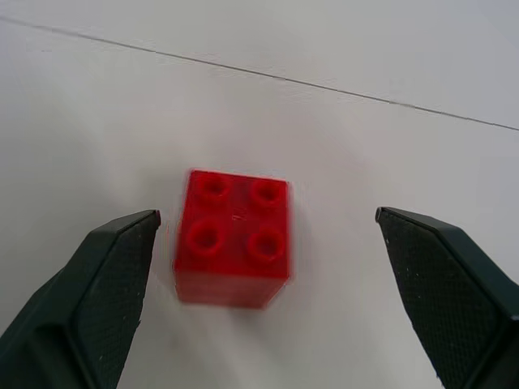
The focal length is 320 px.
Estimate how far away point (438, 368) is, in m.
0.07
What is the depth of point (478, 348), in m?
0.06
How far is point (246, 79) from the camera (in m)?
0.17
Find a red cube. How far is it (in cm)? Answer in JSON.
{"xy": [236, 237], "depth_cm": 9.1}
